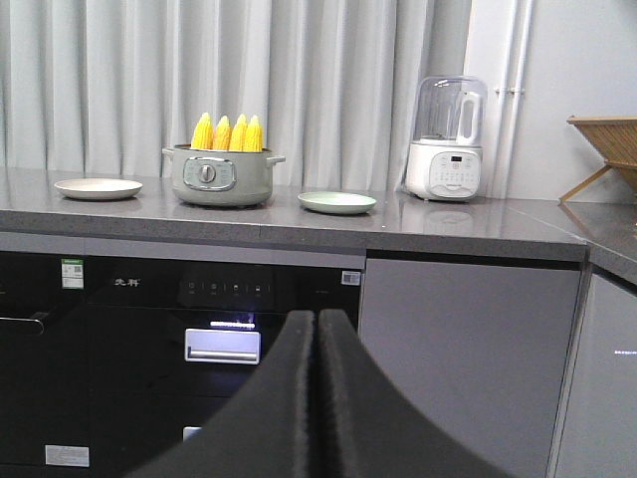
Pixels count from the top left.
**please estimate depth for the point at [55, 337]**
Around 42.4 inches.

**please estimate depth for the point at [530, 305]**
Around 41.9 inches.

**please estimate depth for the point at [73, 429]**
Around 44.3 inches.

